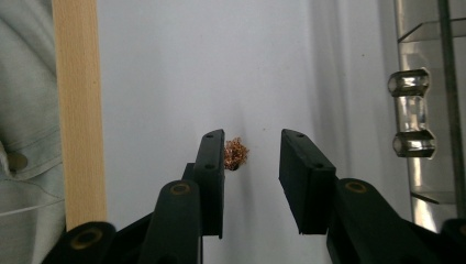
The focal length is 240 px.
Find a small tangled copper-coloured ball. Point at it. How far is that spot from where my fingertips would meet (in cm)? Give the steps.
Where the fingertips would meet: pixel (251, 145), depth ≈ 11.2 cm
Small tangled copper-coloured ball: pixel (236, 153), depth ≈ 14.4 cm
Ahead = object depth - fingertip depth = 14.4 - 11.2 = 3.2 cm
Right of the fingertips ≈ -0.6 cm
Down from the fingertips ≈ 0.7 cm
Straight-line distance = √(ahead² + right² + down²) = √(3.2² + (-0.6)² + 0.7²) = 3.3 cm
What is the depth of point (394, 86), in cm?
9.7
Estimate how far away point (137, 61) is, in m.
0.15
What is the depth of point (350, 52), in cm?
14.4
